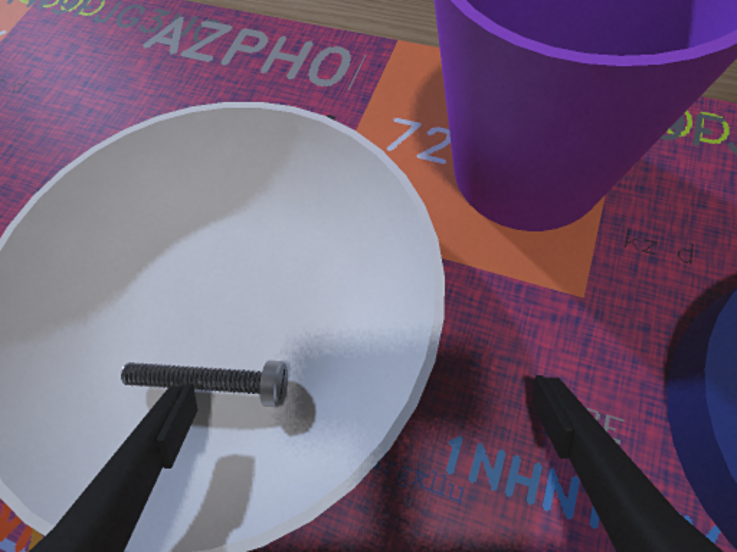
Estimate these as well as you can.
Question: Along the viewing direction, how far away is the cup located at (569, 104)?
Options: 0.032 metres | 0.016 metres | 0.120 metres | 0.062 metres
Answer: 0.120 metres

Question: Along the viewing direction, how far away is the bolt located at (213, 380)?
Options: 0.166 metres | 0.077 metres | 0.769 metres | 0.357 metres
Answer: 0.166 metres

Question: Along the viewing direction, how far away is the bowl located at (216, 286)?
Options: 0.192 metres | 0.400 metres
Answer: 0.192 metres

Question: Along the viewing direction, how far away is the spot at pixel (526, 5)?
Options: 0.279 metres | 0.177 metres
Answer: 0.177 metres

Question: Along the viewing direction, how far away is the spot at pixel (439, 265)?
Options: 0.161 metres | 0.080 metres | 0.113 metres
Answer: 0.161 metres

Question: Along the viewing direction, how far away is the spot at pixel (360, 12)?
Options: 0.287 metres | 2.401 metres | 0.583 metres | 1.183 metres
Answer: 1.183 metres

